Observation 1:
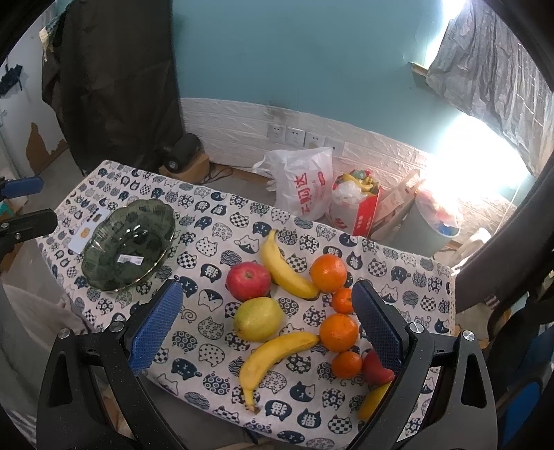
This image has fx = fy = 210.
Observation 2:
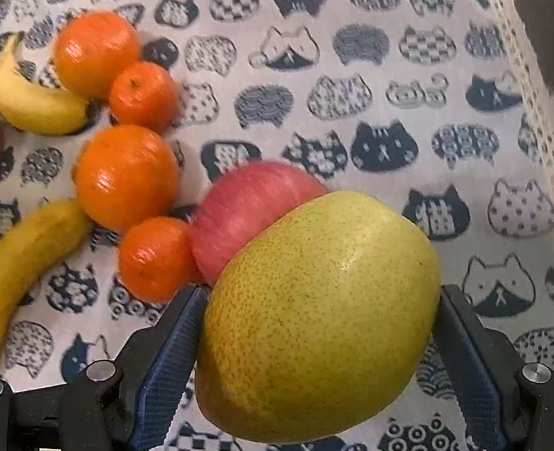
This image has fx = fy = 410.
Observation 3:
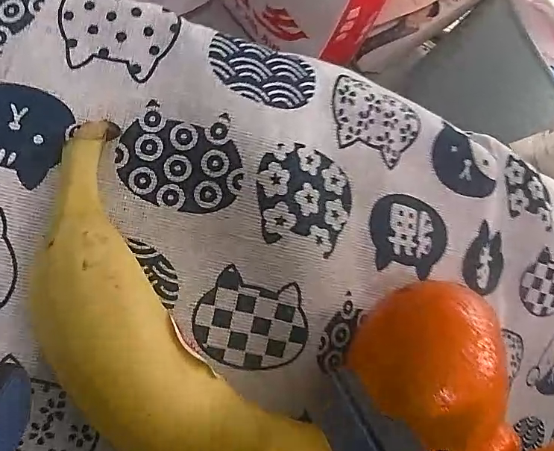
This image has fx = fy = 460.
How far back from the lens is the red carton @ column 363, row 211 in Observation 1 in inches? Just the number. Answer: 28.4
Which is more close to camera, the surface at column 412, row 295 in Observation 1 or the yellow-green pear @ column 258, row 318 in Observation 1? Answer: yellow-green pear @ column 258, row 318 in Observation 1
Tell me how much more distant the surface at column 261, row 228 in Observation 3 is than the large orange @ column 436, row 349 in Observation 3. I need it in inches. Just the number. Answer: 1.0
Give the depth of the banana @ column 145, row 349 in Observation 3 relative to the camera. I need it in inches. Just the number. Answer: 4.4
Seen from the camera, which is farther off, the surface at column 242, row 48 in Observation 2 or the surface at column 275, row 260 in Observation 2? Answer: surface at column 242, row 48 in Observation 2
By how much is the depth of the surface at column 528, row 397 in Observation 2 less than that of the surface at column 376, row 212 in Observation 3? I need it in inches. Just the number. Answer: 4.5
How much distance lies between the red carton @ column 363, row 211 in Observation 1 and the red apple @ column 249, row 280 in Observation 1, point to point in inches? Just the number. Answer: 22.2
